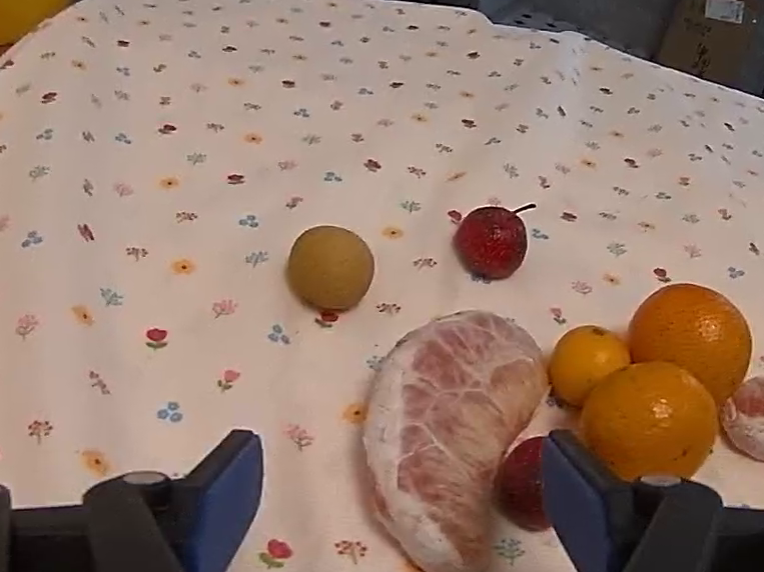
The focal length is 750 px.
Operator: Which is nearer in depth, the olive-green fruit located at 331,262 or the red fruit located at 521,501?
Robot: The red fruit
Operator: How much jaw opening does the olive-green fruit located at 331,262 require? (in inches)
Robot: 1.1 in
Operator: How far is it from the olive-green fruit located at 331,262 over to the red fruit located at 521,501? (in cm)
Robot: 9.3 cm
